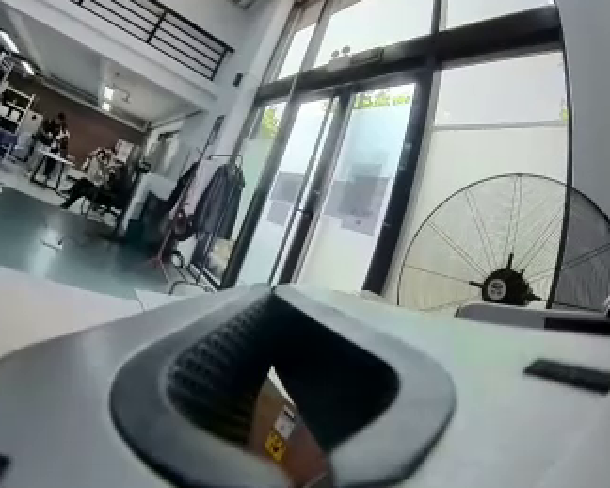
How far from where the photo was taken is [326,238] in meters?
2.341

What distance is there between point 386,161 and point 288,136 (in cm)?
132.4

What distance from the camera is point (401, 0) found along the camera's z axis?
82.76 inches

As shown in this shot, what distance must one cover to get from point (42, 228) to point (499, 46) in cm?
430.9

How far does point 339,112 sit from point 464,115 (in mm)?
1150

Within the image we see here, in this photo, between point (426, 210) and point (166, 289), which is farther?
point (166, 289)

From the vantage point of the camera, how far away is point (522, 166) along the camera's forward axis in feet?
4.568

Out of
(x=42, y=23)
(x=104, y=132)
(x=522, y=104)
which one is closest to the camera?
(x=522, y=104)

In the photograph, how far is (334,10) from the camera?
288.1cm

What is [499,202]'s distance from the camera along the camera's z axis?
0.987m

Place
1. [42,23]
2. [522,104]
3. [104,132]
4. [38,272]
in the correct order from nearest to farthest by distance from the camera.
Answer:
[522,104] < [38,272] < [42,23] < [104,132]

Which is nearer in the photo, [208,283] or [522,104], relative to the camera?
[522,104]

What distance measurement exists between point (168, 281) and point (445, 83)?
3071mm

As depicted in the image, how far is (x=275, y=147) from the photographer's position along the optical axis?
2968 millimetres

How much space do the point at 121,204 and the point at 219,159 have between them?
251.7 centimetres

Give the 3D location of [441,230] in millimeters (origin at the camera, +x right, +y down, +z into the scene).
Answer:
(561, -32, 1162)

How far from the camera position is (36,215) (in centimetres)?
250.6

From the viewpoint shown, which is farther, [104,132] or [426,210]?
[104,132]

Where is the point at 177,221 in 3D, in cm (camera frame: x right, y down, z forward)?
(-134.1, -19.0, 288.3)

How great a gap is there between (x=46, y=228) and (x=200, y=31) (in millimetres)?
3837

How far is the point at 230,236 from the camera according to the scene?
3.034 meters

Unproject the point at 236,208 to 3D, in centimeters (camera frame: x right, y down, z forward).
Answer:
(-71.7, -35.6, 294.0)

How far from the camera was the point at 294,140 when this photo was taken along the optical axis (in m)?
2.875
